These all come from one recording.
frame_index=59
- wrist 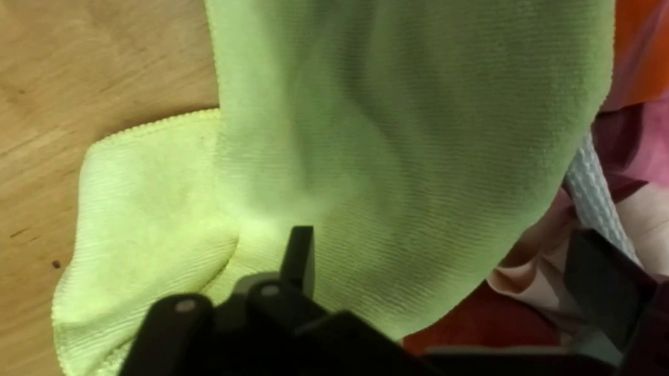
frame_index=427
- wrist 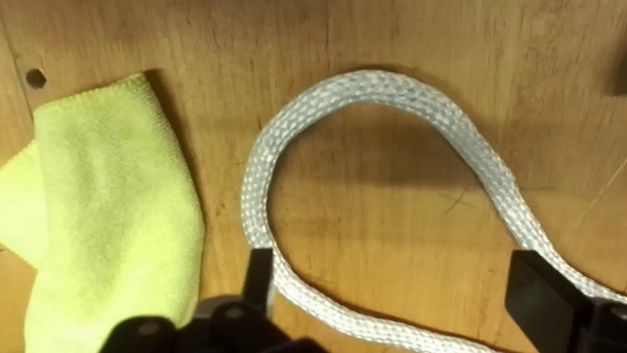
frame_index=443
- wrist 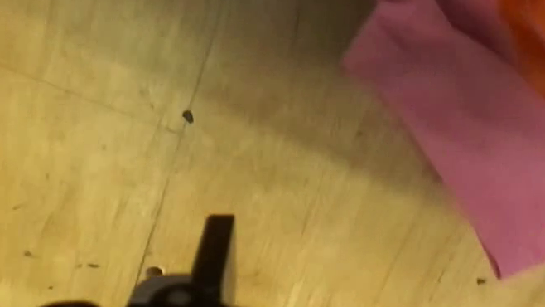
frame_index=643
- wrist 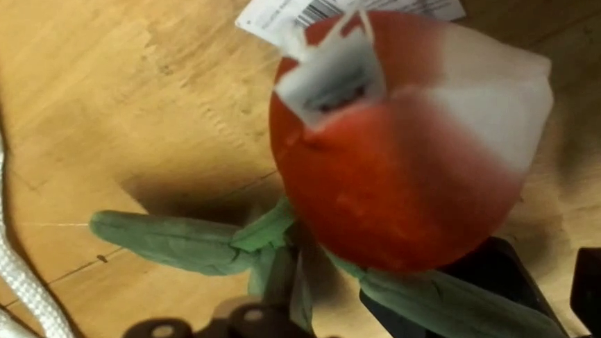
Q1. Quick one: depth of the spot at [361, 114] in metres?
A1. 0.109 m

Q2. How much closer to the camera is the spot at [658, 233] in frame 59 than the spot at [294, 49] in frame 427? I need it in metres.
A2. 0.049 m

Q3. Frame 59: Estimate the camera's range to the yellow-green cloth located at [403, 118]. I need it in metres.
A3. 0.164 m

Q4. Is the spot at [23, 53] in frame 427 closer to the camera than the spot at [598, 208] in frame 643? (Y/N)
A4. N

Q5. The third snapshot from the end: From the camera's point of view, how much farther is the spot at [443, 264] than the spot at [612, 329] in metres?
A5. 0.159 m

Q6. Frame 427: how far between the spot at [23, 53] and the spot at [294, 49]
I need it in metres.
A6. 0.129 m

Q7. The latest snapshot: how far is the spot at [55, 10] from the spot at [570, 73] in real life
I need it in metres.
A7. 0.184 m

